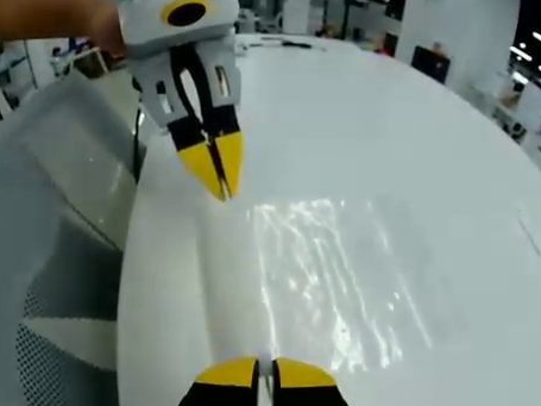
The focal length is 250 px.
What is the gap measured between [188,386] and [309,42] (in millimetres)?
1467

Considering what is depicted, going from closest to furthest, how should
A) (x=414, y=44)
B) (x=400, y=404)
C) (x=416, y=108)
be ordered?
(x=400, y=404), (x=416, y=108), (x=414, y=44)

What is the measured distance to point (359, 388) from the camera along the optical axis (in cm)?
13.1

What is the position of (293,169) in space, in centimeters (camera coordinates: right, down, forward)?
(2.6, -3.9, 29.4)

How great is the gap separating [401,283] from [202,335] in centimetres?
17.1

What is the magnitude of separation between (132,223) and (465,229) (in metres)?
0.387

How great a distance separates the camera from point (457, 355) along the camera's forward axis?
0.142 m

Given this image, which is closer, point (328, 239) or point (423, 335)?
point (423, 335)

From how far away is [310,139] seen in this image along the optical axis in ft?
1.141

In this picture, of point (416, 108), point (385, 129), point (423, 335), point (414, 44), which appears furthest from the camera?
point (414, 44)

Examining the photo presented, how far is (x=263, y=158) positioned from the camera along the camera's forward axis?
0.306 m

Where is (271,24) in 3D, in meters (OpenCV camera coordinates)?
(0.050, -3.294, 3.759)

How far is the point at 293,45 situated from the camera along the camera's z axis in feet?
3.218

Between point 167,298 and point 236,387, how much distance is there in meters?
0.125

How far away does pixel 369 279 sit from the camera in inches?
7.72

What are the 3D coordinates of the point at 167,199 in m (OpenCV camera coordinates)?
(-0.108, -0.006, 0.249)

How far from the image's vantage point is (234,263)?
0.200m

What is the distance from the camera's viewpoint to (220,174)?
0.180m

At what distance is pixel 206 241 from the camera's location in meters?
0.215

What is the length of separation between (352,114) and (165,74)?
368mm

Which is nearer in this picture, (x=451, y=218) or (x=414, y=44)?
(x=451, y=218)

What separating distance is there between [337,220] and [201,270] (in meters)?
0.136
